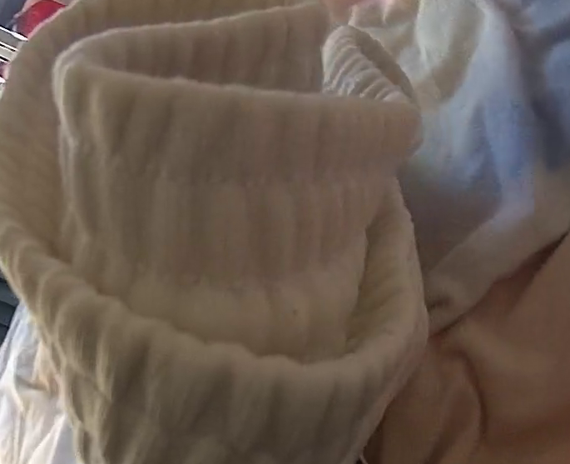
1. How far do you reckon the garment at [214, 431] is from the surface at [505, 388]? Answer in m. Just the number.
0.145
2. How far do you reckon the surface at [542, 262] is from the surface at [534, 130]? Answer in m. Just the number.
0.053
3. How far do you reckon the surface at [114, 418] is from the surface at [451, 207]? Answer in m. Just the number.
0.208
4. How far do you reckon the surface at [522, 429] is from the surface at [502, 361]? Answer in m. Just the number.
0.025
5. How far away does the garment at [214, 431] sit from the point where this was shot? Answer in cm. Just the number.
6.9
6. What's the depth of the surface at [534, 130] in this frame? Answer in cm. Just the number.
22.5
